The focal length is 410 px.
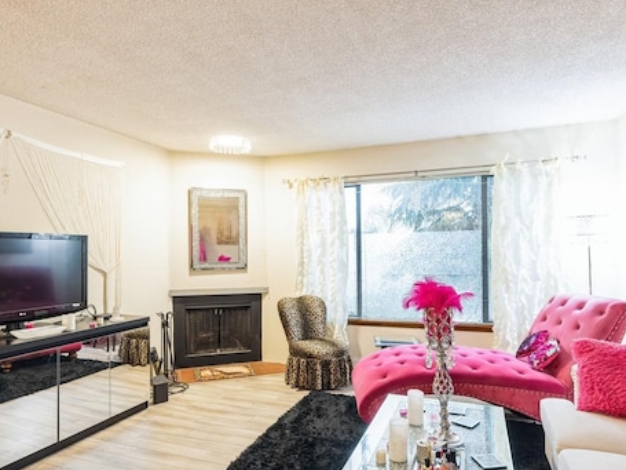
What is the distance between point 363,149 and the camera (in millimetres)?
4720

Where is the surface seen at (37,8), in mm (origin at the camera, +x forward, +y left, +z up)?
(1961, 1318, 1074)

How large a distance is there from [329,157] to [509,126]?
74.4 inches

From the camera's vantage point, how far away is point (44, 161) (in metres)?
3.25

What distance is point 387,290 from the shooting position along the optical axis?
15.3 ft

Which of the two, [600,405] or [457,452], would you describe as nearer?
[457,452]

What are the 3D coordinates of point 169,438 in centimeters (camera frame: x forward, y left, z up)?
(283, 104, -148)

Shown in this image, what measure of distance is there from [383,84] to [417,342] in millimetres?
2689

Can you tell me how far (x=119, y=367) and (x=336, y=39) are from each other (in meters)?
2.90

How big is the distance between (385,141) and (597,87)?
187cm

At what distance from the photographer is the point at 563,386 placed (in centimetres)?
271

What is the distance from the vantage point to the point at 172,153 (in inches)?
187

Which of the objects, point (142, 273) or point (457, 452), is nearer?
point (457, 452)

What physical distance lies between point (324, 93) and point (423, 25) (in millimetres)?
1007

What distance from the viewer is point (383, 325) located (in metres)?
4.53

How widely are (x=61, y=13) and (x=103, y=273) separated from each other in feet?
7.90

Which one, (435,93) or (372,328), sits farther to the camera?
(372,328)

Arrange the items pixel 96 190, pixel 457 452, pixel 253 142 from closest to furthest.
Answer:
pixel 457 452
pixel 96 190
pixel 253 142

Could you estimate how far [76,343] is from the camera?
9.30ft

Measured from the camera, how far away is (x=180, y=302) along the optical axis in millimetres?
4604

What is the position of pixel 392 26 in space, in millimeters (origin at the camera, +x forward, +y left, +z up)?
(2186, -410, 1072)

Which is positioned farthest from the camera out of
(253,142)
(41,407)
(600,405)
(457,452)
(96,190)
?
(253,142)

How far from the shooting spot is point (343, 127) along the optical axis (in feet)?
12.8
